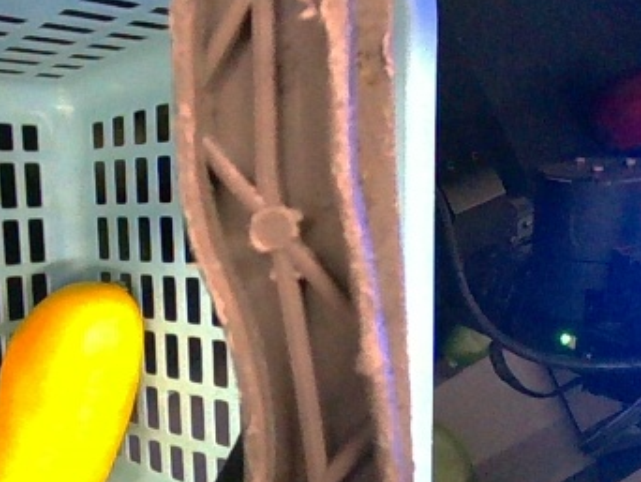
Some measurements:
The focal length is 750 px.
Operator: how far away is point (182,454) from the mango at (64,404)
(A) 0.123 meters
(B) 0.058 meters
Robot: B
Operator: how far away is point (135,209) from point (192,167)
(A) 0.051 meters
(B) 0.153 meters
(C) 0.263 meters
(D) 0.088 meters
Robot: C
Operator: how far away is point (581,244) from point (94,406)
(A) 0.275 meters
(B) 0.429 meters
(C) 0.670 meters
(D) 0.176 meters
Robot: A
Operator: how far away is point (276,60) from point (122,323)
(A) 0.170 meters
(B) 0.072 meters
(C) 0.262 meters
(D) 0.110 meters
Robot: C
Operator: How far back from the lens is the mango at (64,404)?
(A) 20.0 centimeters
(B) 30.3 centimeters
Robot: B
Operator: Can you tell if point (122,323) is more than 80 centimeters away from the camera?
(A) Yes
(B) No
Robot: B
